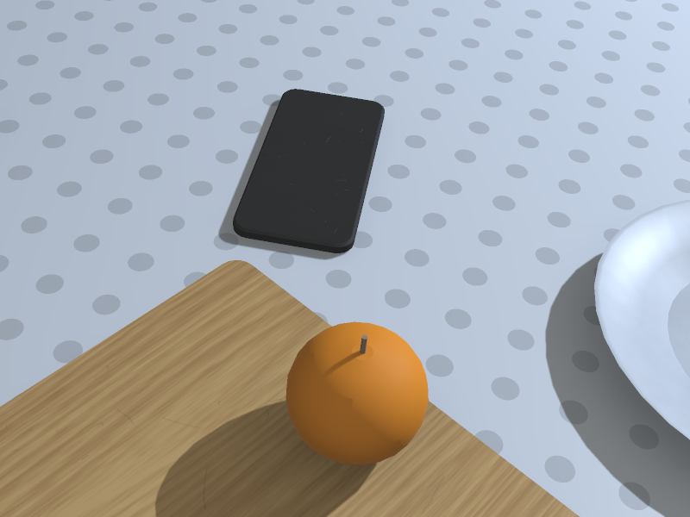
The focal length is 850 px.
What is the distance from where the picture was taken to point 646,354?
0.448m

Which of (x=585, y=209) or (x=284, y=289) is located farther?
(x=585, y=209)

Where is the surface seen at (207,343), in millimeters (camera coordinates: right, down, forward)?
(-72, 44, 447)

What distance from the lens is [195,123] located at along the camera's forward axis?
58.1 cm

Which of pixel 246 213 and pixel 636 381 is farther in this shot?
pixel 246 213

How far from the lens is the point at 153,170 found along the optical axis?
54.4 centimetres

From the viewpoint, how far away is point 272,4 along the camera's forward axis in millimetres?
702

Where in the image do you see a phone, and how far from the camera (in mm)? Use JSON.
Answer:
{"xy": [311, 172], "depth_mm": 540}

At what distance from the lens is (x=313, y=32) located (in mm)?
676

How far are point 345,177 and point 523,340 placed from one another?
6.14 inches

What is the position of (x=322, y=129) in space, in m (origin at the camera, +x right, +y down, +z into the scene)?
(-0.015, -0.087, 0.573)

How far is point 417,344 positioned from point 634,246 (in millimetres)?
146

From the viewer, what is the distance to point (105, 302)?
1.520 feet

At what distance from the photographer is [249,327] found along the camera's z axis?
45.7cm

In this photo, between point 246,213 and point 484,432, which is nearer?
point 484,432

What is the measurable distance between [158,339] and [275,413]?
77mm

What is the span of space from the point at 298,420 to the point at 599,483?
5.84 inches

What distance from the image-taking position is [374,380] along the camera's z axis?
365mm
